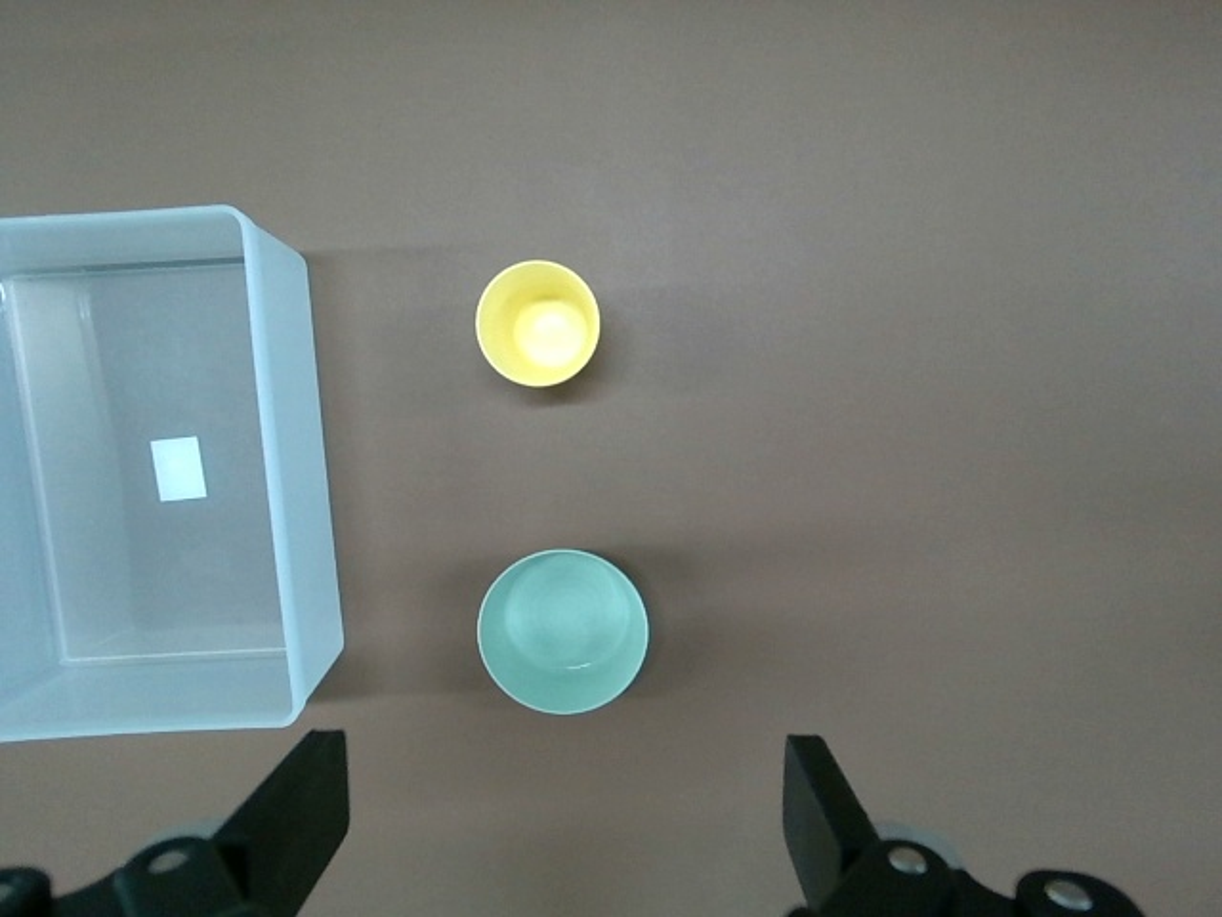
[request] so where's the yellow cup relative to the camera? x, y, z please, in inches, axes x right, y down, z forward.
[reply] [-2.3, -4.3, 21.2]
